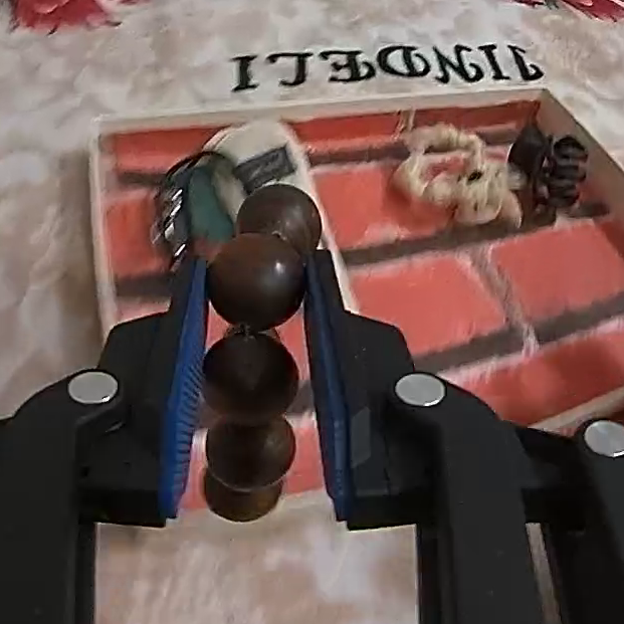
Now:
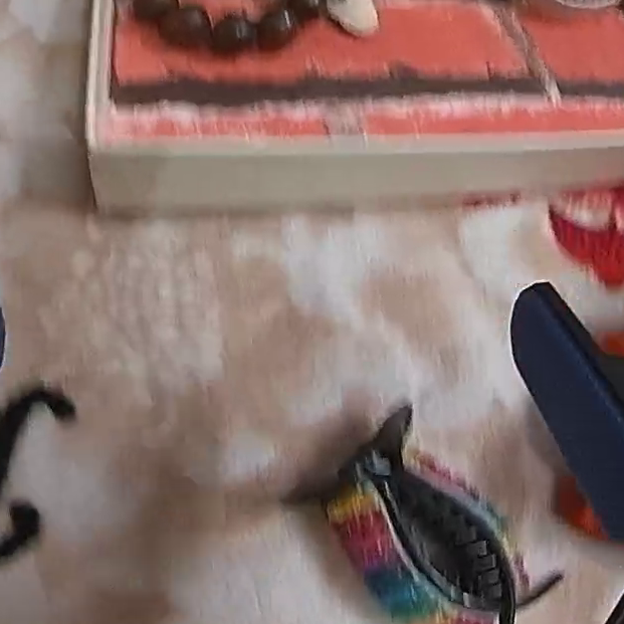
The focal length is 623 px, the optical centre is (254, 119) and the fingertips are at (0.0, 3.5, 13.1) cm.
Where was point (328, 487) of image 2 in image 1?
out of view
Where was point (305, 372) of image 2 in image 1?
out of view
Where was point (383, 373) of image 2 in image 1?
out of view
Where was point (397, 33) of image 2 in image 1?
[381, 312]
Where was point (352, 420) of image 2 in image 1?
out of view
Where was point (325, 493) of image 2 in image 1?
out of view
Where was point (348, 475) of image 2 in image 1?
out of view
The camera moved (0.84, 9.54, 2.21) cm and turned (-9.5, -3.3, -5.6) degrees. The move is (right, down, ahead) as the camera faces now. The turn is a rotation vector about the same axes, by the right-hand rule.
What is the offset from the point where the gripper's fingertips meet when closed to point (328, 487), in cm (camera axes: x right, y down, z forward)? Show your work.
In image 1: out of view, so can't triangulate
Estimated depth ≈ 14.2 cm
Right of the camera ≈ 1.9 cm
Down from the camera ≈ 9.7 cm
From the fingertips = (right, down, depth) − fingertips = (1.9, 9.7, 14.2) − (0.0, 3.5, 13.1) = (1.9, 6.2, 1.1) cm
Between the fingers? no
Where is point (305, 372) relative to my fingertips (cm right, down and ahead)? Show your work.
In image 1: out of view, so can't triangulate
Estimated depth ≈ 17.9 cm
Right of the camera ≈ 1.6 cm
Down from the camera ≈ 7.7 cm
From the fingertips = (right, down, depth) − fingertips = (1.6, 7.7, 17.9) − (0.0, 3.5, 13.1) = (1.6, 4.2, 4.8) cm
Between the fingers? no
